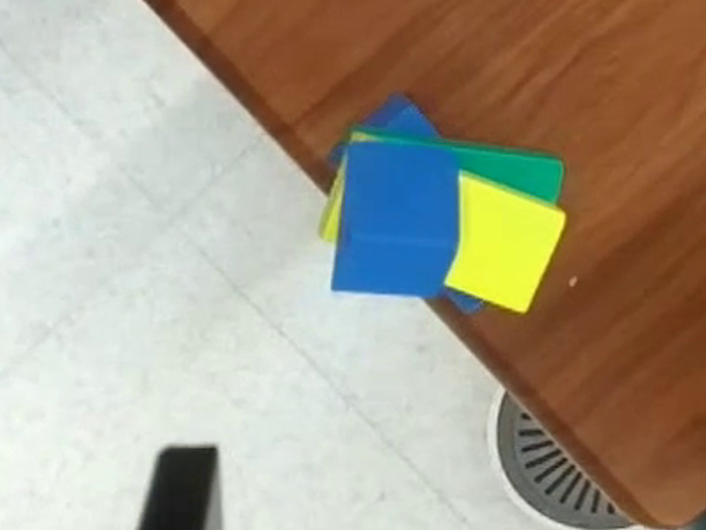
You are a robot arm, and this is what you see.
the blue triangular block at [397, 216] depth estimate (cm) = 33.3
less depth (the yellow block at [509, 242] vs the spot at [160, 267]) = yellow block at [509, 242]
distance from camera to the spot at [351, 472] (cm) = 127.0
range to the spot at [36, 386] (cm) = 122.0
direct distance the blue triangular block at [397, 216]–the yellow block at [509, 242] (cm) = 3.1
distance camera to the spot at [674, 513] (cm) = 44.7
